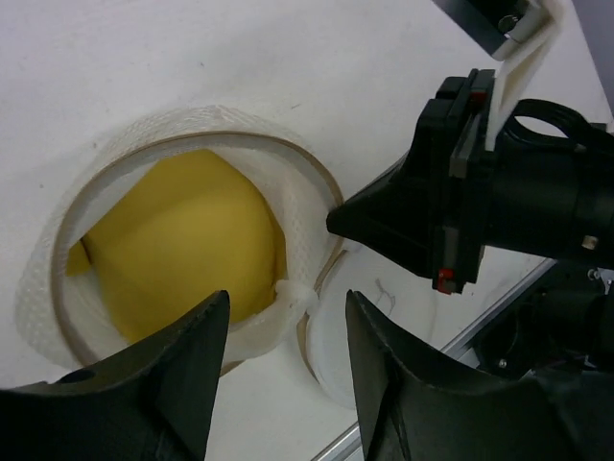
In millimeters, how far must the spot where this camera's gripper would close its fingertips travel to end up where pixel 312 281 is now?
94

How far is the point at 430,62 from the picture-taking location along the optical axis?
37.6 centimetres

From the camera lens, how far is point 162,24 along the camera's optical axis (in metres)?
0.28

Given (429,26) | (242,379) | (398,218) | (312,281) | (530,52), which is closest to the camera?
(530,52)

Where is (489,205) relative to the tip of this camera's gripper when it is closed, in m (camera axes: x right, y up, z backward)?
(0.082, 0.036, -0.008)

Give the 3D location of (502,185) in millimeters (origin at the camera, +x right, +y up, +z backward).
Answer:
(85, 21, -167)

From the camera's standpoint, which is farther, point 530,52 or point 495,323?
point 495,323

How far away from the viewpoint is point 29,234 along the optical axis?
0.823ft

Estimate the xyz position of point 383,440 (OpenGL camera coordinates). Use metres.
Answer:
(0.015, -0.044, -0.079)

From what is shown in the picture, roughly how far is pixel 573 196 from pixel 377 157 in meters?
0.21

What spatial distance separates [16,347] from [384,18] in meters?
0.40

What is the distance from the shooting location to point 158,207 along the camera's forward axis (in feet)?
0.81

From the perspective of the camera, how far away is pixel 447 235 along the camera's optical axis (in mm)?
180

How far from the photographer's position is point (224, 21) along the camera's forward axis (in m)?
0.30

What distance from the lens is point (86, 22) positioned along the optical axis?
0.869ft

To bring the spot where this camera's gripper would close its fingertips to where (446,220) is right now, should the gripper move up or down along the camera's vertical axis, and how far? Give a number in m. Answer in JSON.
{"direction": "up", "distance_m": 0.031}

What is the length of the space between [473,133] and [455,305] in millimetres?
269

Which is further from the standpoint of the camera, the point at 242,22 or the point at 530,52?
the point at 242,22

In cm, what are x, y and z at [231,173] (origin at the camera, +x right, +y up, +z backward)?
(-5.6, 4.1, -25.7)

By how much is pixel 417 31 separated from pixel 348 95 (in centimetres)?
10.9

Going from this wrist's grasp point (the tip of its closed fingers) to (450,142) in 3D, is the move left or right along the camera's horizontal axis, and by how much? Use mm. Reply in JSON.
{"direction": "right", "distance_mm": 66}

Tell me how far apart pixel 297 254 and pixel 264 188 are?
0.173 feet

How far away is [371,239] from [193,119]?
6.60 inches

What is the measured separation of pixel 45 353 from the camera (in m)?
0.25

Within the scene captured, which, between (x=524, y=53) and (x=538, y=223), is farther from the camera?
(x=538, y=223)

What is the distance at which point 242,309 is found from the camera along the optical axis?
0.859 ft

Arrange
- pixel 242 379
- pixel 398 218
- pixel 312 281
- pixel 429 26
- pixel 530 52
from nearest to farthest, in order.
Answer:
pixel 530 52
pixel 398 218
pixel 312 281
pixel 242 379
pixel 429 26
